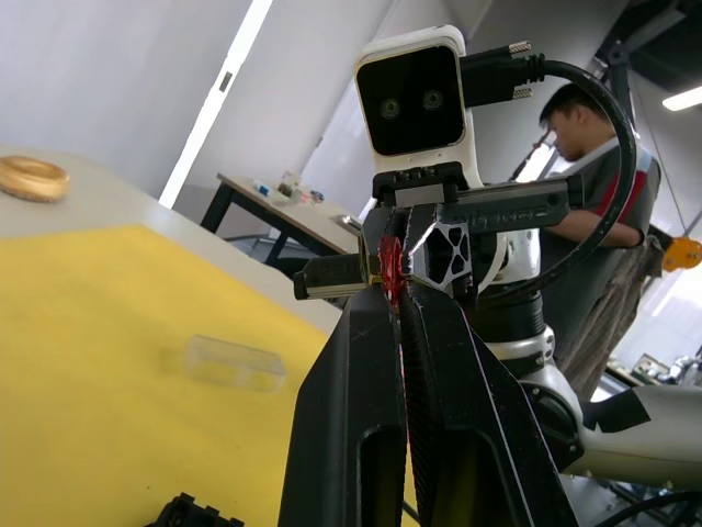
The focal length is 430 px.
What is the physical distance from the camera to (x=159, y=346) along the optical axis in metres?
0.379

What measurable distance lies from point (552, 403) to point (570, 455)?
0.044 metres

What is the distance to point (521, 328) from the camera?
28.0cm

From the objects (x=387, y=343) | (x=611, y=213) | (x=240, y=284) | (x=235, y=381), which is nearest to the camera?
(x=387, y=343)

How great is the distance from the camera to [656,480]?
0.962ft

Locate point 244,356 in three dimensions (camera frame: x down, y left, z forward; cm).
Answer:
(8.7, 10.1, 40.2)

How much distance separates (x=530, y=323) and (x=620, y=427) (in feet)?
0.343

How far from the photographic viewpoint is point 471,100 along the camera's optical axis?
6.72 inches

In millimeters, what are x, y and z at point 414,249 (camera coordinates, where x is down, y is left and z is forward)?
(-4, -17, 120)

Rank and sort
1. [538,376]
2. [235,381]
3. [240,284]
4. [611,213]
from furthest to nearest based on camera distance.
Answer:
1. [240,284]
2. [235,381]
3. [538,376]
4. [611,213]

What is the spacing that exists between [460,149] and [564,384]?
198mm

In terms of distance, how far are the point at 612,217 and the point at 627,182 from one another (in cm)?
1.5

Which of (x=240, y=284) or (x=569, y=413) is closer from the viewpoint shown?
(x=569, y=413)

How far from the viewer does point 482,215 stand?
168mm

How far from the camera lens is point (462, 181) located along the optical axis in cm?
17.5

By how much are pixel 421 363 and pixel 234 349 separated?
14.30 inches

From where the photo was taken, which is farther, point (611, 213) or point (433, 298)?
point (611, 213)

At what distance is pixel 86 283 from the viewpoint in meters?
0.407

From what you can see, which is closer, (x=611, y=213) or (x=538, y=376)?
(x=611, y=213)

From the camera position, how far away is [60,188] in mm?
554

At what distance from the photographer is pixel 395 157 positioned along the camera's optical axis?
19.0 centimetres

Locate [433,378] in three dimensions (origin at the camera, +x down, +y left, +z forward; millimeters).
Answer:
(17, -12, 64)

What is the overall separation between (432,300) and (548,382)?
24.3 cm
